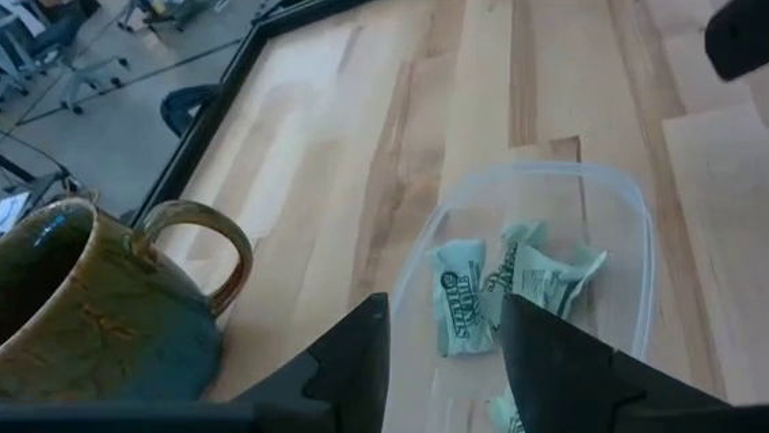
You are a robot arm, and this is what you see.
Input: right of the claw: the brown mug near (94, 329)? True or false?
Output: False
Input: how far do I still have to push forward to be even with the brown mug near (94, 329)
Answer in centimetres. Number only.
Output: 7.2
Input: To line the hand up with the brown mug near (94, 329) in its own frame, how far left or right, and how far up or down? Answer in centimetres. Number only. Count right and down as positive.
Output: -15.0, 5.0
